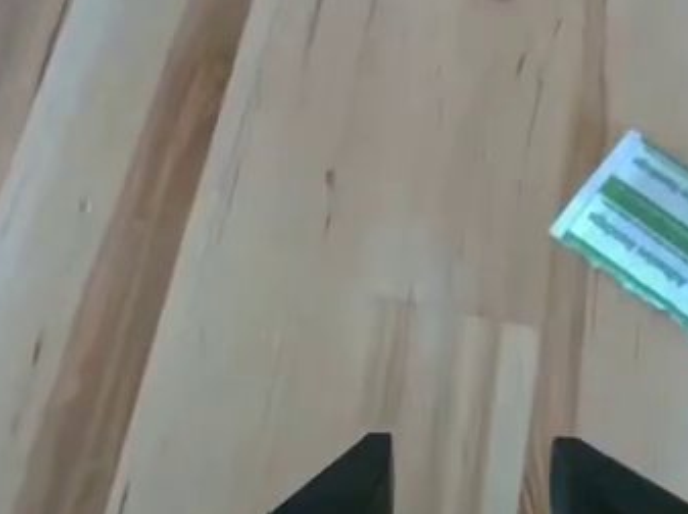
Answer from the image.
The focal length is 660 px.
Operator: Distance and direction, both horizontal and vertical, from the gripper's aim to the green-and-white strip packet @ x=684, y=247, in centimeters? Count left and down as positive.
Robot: -5.6, -2.4
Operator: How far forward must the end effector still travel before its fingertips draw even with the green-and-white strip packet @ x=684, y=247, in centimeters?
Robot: 7.1
